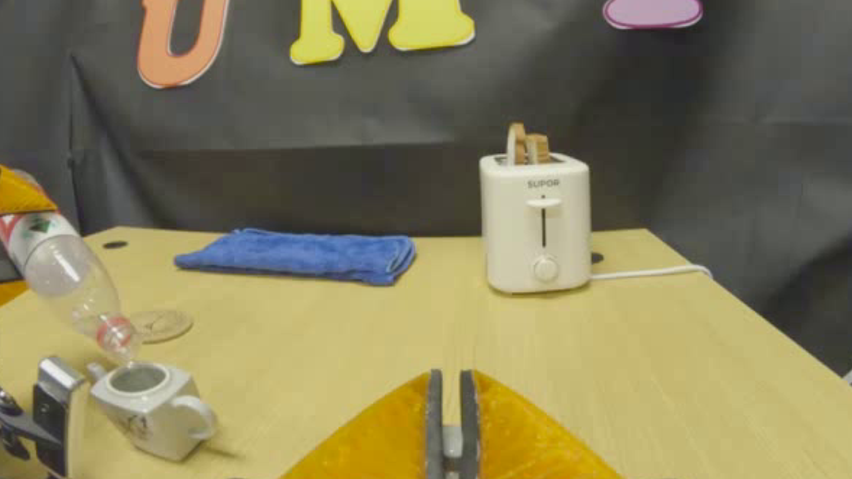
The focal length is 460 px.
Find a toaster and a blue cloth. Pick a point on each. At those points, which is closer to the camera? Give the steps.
Toaster: pixel (535, 222), depth ≈ 50.9 cm
Blue cloth: pixel (295, 255), depth ≈ 63.0 cm
Depths: 50.9 < 63.0
Closer: toaster
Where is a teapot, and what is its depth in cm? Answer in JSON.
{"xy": [151, 407], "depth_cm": 18.7}
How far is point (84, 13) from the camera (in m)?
0.906
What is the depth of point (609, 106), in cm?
68.8
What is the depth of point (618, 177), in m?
0.718
